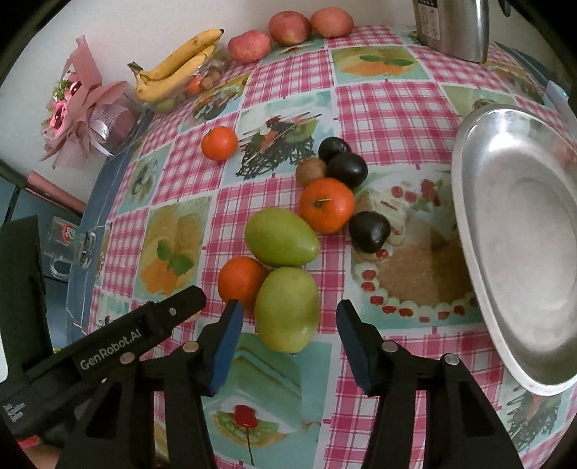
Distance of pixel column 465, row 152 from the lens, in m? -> 0.102 meters
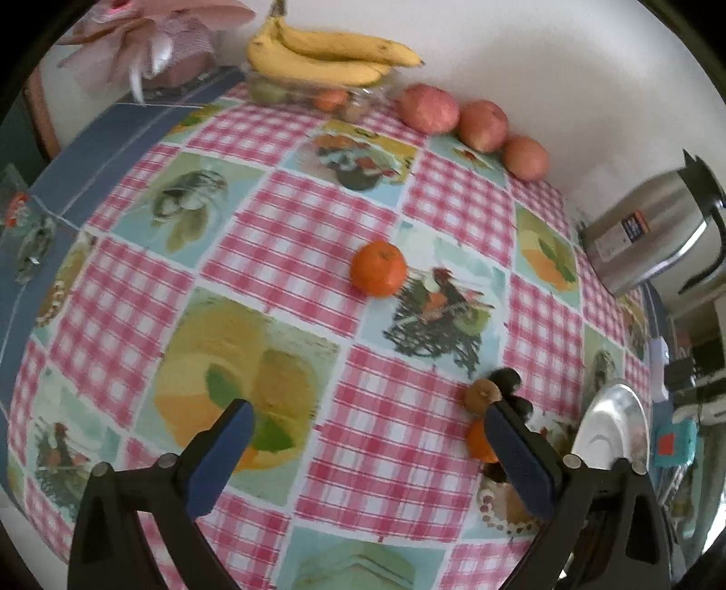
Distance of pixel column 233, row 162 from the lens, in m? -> 0.211 meters
